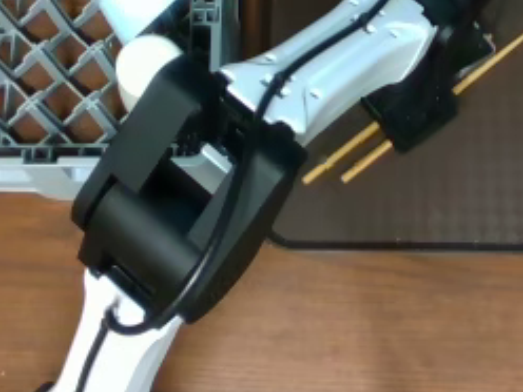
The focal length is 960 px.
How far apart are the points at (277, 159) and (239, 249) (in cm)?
5.5
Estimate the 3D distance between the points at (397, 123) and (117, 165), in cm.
35.2
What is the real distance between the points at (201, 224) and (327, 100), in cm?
10.3
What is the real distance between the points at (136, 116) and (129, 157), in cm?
2.2
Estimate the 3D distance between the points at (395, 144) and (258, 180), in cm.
36.1
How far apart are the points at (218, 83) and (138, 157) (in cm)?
5.8
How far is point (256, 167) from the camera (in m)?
0.493
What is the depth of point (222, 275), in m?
0.514
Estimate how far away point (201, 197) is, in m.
0.538
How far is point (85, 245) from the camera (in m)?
0.541
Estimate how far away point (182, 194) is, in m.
0.531
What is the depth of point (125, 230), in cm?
52.1
